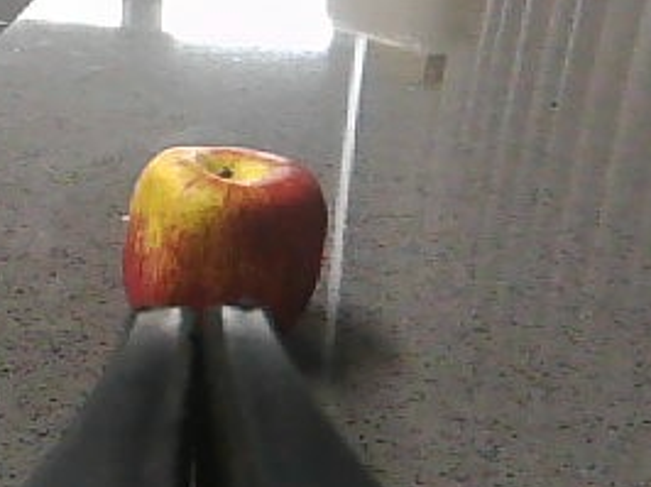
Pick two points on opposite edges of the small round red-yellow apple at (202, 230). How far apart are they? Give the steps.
True span ≈ 7.1 cm
Edge pixels: (125, 221), (324, 245)
Apparent span = sqrt((324 - 125)^2 + (245 - 221)^2) = 200 px
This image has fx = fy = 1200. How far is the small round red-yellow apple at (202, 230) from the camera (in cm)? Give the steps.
Depth = focal length * true span / apparent span = 1200 * 7.1 / 200 = 42.6 cm
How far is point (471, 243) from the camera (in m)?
0.537
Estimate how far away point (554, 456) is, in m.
0.373
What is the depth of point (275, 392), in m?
0.097
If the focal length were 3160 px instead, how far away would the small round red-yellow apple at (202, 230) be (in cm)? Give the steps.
Depth = focal length * true span / apparent span = 3160 * 7.1 / 200 = 112.2 cm
